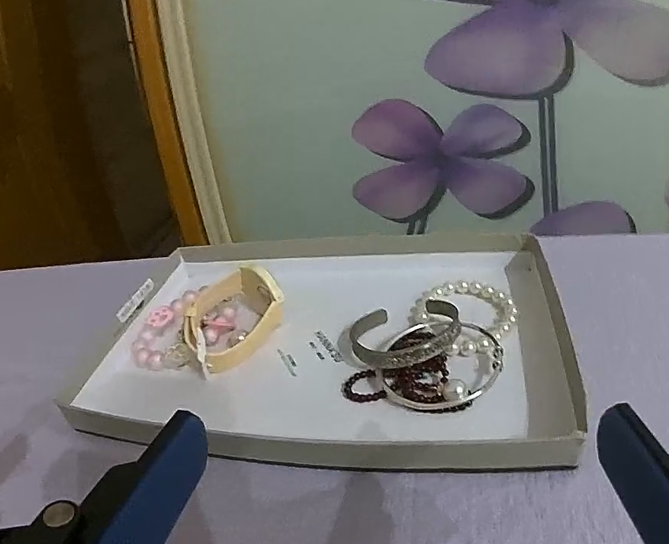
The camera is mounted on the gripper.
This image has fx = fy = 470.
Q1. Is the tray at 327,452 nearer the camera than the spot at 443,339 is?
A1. Yes

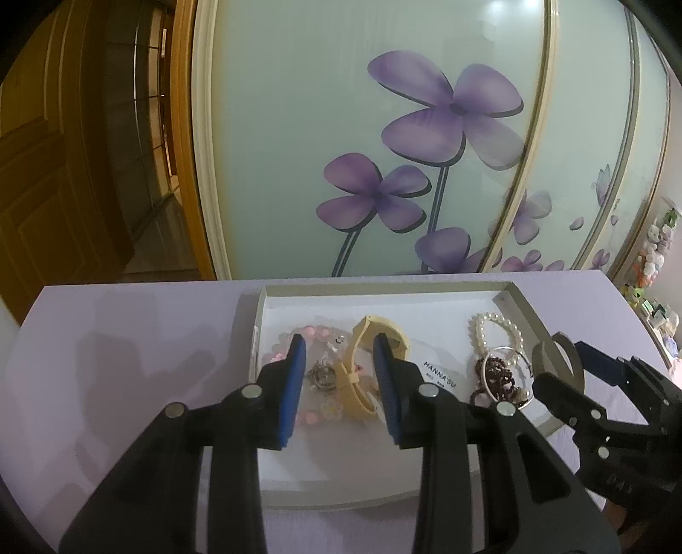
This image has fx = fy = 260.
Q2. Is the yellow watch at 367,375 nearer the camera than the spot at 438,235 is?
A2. Yes

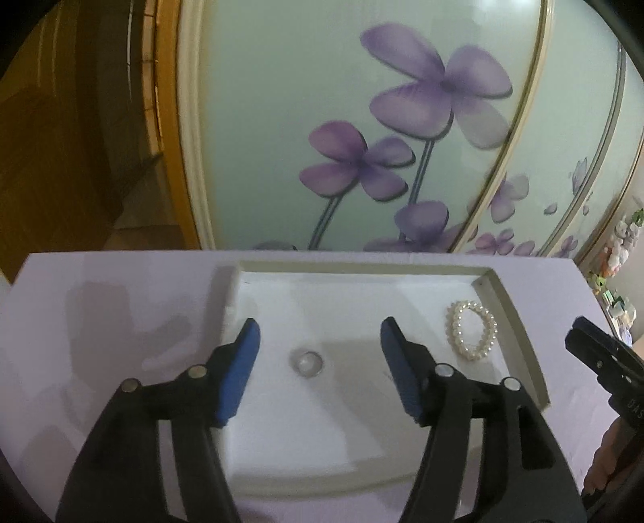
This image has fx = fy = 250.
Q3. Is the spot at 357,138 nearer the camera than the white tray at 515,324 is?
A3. No

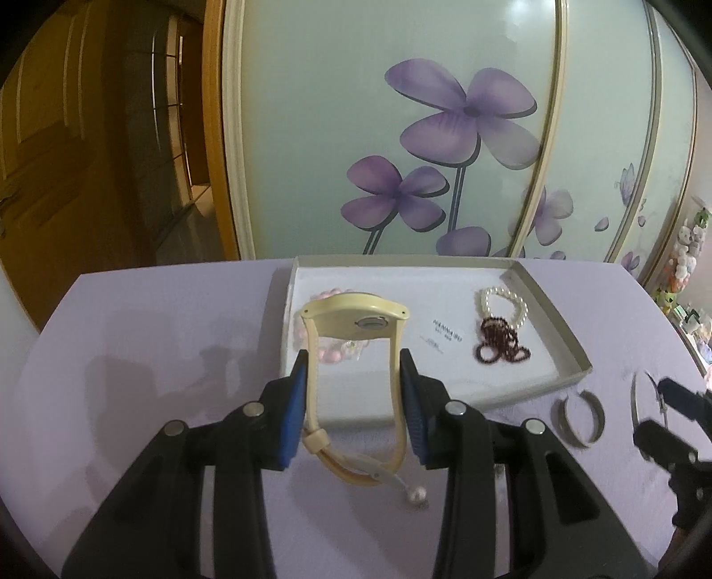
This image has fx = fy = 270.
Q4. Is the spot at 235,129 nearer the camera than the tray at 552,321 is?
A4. No

